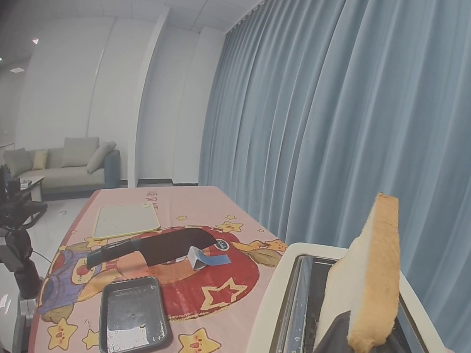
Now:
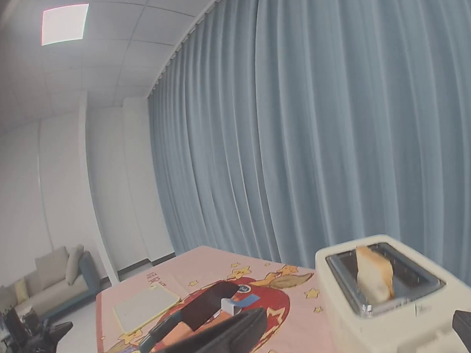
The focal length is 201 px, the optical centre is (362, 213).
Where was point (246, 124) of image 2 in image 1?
[304, 87]
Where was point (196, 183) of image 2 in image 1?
[239, 128]
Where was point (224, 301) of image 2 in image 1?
[192, 249]
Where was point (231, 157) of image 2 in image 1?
[279, 114]
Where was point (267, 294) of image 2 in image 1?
[240, 262]
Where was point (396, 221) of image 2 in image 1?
[416, 241]
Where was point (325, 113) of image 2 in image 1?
[385, 101]
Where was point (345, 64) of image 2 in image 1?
[423, 57]
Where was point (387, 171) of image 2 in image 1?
[427, 184]
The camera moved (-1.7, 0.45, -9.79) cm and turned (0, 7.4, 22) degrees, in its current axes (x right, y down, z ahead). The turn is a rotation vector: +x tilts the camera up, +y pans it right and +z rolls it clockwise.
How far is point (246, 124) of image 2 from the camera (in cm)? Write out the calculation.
In image 1: (304, 87)
Lens distortion: too large to triangulate
Depth by eye ≈ 116.4 cm
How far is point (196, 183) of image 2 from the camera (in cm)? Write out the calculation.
In image 1: (239, 128)
Lens distortion: too large to triangulate
Depth by eye ≈ 169.1 cm
